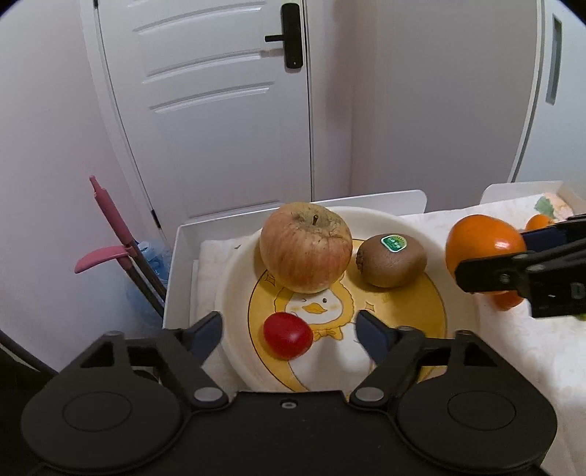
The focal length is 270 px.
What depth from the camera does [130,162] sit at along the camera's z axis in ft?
3.17

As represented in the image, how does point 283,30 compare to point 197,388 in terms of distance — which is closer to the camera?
point 197,388

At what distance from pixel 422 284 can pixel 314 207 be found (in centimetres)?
11.7

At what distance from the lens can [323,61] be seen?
85.8 cm

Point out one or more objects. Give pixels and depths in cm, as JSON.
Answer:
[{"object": "apple", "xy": [306, 249], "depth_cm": 18.0}, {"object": "white oval dish", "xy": [410, 229], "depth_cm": 23.8}, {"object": "kiwi", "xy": [392, 261], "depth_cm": 20.0}, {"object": "small red fruit", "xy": [288, 335], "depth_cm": 17.1}]

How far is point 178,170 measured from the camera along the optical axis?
1.07 m

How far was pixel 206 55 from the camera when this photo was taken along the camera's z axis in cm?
76.6

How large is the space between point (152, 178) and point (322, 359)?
1.15 metres

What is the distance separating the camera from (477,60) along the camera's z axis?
1.134 feet

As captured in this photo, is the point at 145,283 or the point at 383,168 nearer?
the point at 145,283

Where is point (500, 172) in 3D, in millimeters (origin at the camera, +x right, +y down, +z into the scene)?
(421, -163, 403)

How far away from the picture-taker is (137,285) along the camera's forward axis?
418mm

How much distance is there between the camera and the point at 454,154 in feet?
1.75

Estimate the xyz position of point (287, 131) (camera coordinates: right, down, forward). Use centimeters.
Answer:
(-0.9, -50.5, 104.9)

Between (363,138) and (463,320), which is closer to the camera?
(463,320)

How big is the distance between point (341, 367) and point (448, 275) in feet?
0.40

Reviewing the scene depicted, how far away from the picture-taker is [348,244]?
0.19m

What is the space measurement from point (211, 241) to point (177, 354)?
197 mm
